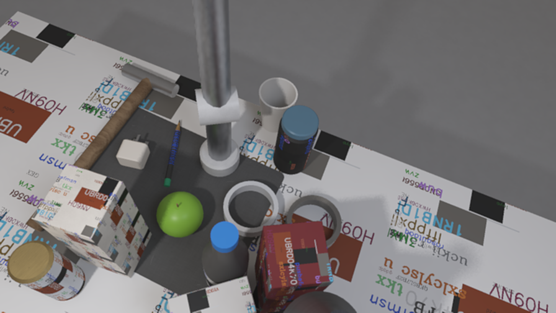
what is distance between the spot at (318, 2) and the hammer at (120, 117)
5.6 feet
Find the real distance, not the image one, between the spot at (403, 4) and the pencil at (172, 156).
6.4 feet
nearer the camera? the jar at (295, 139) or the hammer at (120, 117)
the jar
